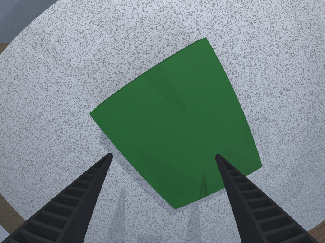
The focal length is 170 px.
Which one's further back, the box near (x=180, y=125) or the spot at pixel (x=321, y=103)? spot at pixel (x=321, y=103)
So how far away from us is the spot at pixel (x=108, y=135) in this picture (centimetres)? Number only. 18.0
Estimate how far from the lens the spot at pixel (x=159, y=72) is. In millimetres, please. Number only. 154
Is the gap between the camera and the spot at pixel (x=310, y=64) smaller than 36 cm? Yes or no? Yes.
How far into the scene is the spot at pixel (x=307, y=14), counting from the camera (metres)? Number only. 0.155
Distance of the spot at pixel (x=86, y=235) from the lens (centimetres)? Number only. 36.4
